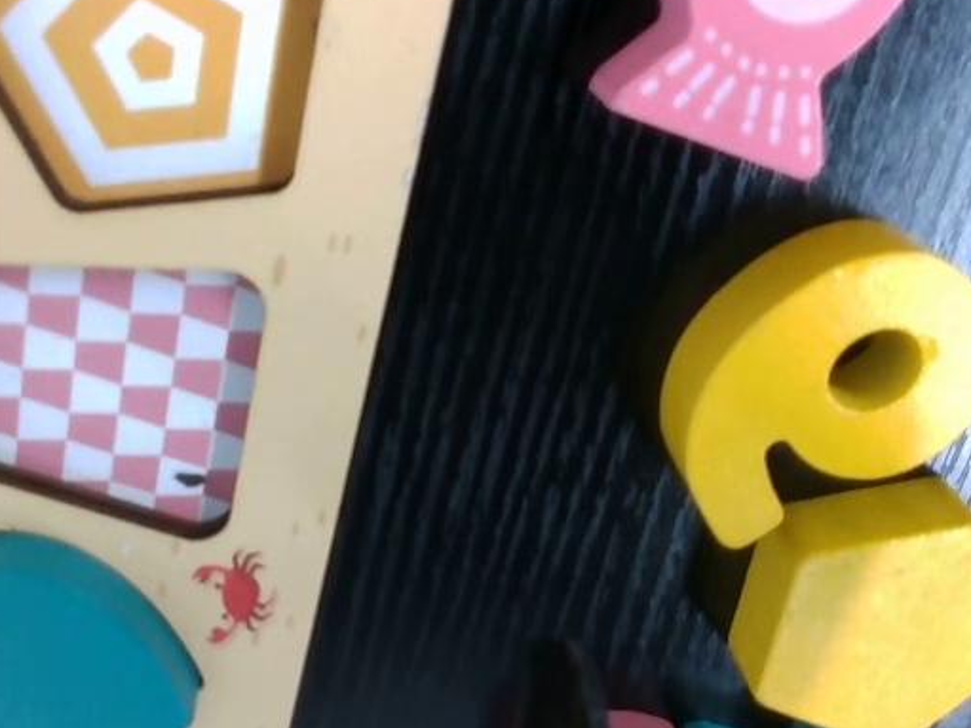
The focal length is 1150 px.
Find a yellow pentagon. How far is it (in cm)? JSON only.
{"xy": [876, 616], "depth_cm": 13.9}
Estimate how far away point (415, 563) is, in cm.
14.7
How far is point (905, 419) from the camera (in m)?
0.127
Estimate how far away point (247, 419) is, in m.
0.130
